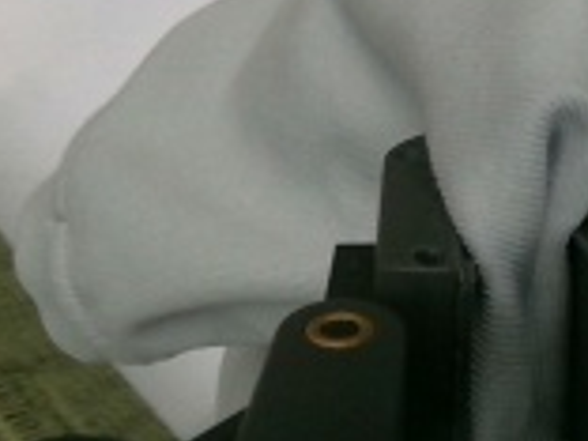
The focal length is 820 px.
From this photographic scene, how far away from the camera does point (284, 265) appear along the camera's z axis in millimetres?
163

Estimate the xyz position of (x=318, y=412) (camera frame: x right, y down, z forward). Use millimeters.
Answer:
(2, 15, 65)

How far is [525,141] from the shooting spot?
0.281ft

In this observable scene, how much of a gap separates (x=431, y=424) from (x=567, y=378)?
0.018 metres

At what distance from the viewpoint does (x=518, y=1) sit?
0.094 meters

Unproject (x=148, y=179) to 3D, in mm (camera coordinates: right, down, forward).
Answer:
(-29, -9, 176)

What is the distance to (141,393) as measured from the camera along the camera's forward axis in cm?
45.0

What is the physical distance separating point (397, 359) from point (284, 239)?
0.094 m

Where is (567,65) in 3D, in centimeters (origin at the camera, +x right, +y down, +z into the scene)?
(3.0, -1.7, 8.7)

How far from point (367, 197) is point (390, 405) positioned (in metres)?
0.088

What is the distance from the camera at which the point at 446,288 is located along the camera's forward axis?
0.081 metres

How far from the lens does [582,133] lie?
87 mm

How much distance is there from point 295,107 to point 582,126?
2.84 inches

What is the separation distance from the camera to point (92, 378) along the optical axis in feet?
1.372

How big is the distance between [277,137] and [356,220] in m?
0.023

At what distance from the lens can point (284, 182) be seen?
0.163 meters

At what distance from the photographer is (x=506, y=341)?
87 millimetres

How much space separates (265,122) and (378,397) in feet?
0.339
